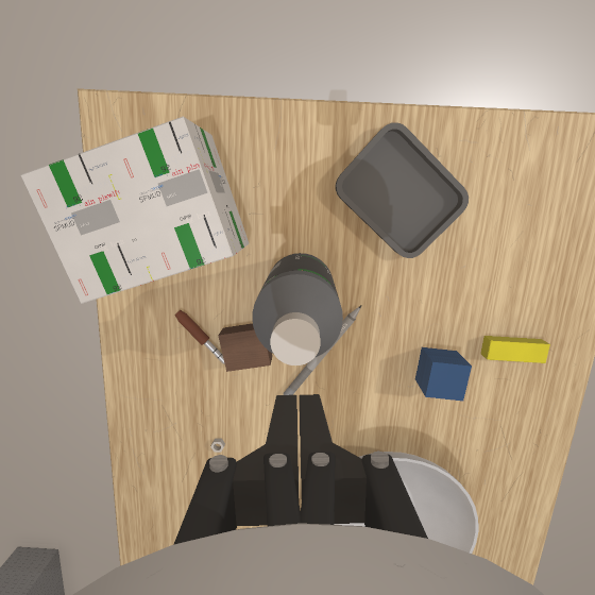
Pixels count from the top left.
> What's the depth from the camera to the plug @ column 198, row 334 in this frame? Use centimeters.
37.7 centimeters
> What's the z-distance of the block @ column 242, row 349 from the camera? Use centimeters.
36.8 centimeters
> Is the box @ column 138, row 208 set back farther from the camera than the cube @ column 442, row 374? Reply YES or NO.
NO
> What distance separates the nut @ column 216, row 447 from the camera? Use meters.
0.419 meters
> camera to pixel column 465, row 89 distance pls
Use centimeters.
111.7 centimeters
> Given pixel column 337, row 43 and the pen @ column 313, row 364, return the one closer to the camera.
the pen @ column 313, row 364
